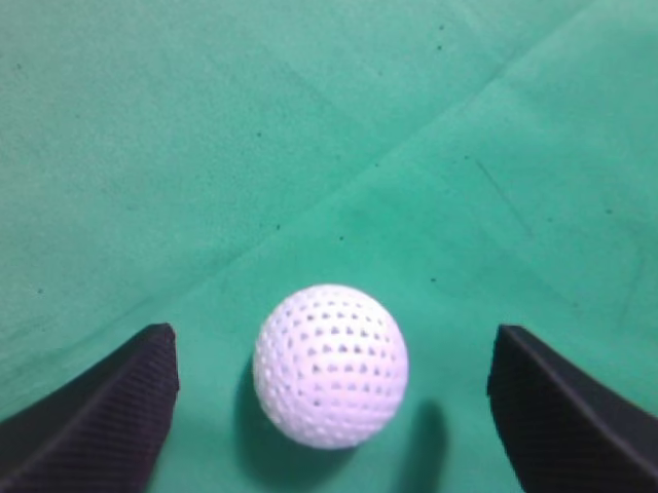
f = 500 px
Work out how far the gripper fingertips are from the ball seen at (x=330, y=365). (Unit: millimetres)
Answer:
7 mm
